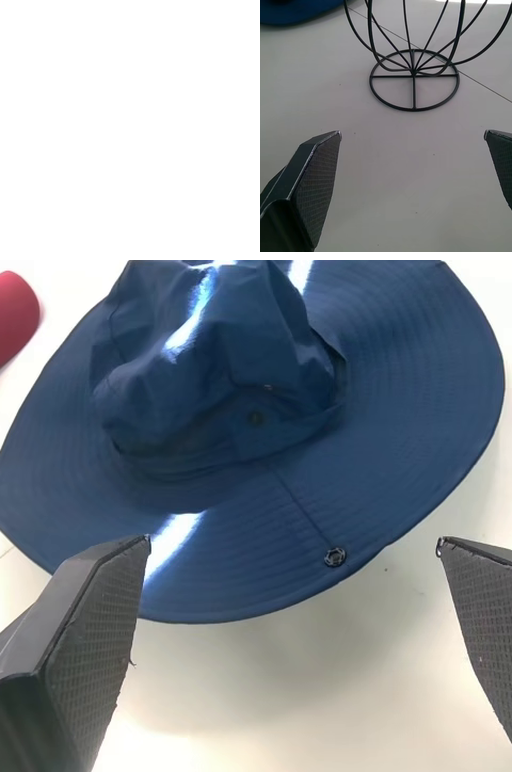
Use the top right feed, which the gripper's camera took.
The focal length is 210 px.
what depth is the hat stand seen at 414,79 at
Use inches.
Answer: Around 11.1in.
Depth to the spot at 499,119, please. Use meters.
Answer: Around 0.231m.
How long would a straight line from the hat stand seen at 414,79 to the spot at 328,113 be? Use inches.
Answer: Around 4.8in.
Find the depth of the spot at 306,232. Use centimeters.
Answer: Around 6.3cm.
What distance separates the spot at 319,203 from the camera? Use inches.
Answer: Around 2.9in.
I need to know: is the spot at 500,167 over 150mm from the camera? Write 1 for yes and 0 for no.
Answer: 0
